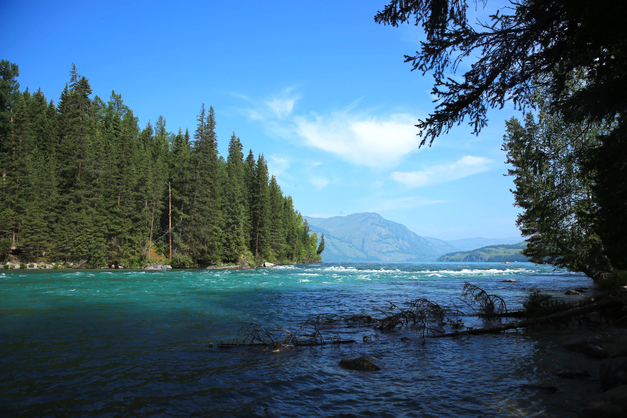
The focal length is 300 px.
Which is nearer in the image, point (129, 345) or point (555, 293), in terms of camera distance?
point (129, 345)

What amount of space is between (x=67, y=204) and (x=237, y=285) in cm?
3081

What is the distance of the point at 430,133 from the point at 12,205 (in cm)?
4616

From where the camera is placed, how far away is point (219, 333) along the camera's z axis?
9.73 meters

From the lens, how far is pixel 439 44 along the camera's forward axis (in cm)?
692

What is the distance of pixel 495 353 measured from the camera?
25.4 feet

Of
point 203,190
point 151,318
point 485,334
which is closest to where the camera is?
point 485,334

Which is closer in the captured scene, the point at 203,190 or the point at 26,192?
the point at 26,192

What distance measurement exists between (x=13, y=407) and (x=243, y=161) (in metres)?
74.1

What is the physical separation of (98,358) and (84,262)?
39241mm

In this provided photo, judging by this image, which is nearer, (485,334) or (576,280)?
(485,334)

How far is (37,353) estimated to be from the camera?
290 inches

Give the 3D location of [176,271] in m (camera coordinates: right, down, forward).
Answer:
(-17.35, 7.91, 38.38)

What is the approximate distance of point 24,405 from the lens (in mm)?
4883

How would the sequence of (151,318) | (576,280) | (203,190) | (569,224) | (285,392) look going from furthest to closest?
1. (203,190)
2. (576,280)
3. (569,224)
4. (151,318)
5. (285,392)

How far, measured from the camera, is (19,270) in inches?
1197

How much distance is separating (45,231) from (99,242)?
5.48 meters

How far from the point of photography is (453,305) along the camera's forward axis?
49.6 ft

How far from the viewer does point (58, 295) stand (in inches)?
643

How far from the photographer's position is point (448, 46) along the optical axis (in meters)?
6.96

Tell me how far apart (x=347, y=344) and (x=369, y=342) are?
2.24 ft

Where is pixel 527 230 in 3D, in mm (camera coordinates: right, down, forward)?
(20642, 2105, 29156)

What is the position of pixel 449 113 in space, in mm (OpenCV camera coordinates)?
(3012, -2125, 6695)
